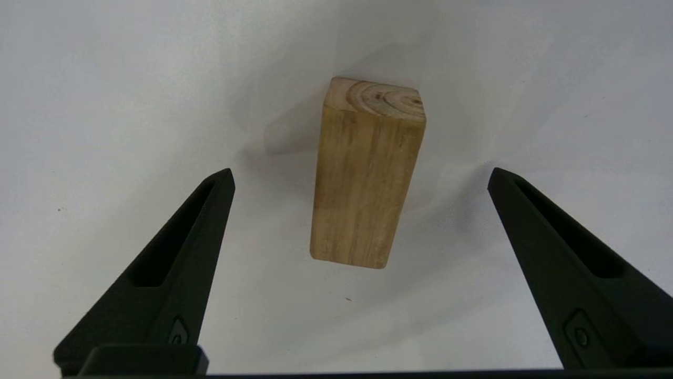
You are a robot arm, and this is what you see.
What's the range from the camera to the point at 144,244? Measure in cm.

about 17.3 centimetres

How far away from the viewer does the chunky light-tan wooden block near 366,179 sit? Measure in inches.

about 4.1 inches

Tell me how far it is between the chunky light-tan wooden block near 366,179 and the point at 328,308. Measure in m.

about 0.110 metres

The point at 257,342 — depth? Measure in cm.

about 21.6 centimetres

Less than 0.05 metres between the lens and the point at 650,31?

no

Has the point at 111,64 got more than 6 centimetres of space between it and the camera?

yes

